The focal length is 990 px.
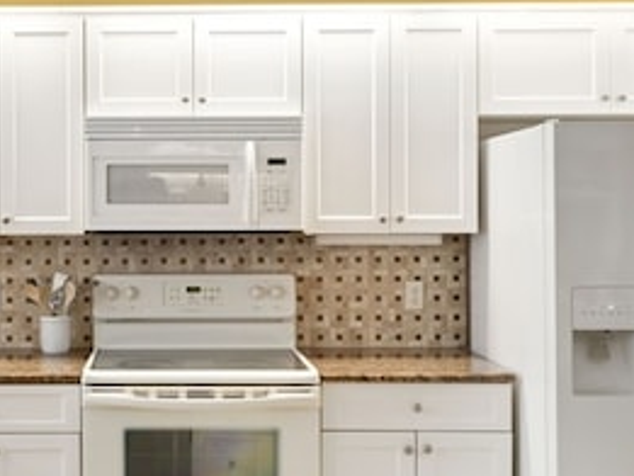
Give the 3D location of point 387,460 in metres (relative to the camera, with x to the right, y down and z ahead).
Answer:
(0.22, 0.74, 3.48)

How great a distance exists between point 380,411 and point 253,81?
124cm

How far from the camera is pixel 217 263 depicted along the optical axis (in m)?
3.94

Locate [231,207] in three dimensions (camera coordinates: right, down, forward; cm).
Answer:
(-31, -11, 357)

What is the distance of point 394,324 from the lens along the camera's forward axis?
13.3 feet

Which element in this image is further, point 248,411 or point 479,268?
point 479,268

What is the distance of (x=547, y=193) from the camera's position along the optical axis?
10.5ft

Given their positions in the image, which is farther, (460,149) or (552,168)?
(460,149)

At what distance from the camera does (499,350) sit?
3.70 metres

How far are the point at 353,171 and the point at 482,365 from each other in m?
0.82

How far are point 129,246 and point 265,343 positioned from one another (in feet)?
2.15

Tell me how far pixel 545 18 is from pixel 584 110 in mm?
364

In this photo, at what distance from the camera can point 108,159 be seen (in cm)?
350

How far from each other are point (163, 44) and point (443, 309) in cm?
152

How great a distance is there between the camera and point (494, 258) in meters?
3.72

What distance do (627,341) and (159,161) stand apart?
1.63 meters

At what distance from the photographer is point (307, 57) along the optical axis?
3.65m

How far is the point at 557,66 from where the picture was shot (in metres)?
3.78

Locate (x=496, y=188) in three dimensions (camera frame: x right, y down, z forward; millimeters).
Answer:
(622, -181, 3678)

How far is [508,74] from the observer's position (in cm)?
377
